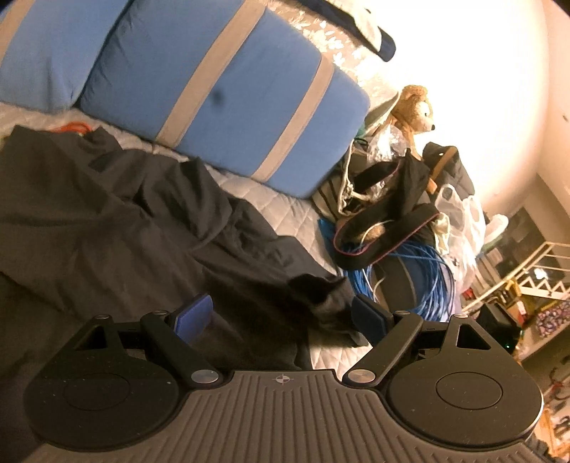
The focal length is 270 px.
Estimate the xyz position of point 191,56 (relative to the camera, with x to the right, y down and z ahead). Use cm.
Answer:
(-13.6, -27.1, 30.8)

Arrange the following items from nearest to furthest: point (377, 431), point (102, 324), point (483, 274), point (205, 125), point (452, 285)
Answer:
point (377, 431) → point (102, 324) → point (205, 125) → point (452, 285) → point (483, 274)

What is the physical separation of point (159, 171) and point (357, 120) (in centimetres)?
43.8

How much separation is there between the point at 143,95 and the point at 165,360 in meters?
0.39

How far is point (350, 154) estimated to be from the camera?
582 millimetres

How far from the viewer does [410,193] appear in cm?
59.8

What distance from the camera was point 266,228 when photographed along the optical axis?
413 mm

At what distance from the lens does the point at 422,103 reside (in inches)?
28.42

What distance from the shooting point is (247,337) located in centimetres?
27.6

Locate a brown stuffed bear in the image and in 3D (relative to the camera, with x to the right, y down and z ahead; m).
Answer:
(413, 107), at (0.441, -0.441, 0.730)

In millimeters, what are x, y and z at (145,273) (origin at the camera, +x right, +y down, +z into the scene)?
(-137, 35, 237)

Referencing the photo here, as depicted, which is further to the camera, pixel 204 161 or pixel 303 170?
pixel 303 170

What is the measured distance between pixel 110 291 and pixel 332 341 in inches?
12.03

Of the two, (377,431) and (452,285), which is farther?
(452,285)

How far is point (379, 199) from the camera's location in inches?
23.53

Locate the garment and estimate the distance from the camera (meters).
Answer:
[107,213], 0.214 meters

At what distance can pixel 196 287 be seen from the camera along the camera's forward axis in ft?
0.89

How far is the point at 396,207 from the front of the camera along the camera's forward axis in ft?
1.95
